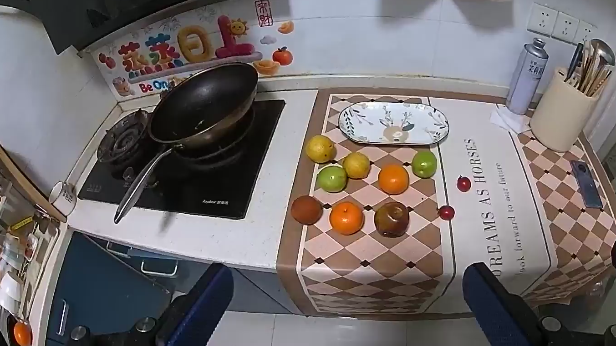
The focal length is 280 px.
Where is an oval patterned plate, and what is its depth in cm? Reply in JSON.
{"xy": [379, 123], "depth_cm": 70.6}
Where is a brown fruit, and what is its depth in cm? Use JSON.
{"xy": [305, 209], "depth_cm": 52.4}
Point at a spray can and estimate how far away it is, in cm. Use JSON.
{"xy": [533, 59], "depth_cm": 58.0}
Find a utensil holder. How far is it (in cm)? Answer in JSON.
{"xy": [563, 111], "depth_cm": 54.6}
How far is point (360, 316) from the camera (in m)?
0.72
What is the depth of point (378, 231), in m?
0.52
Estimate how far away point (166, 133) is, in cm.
61.1
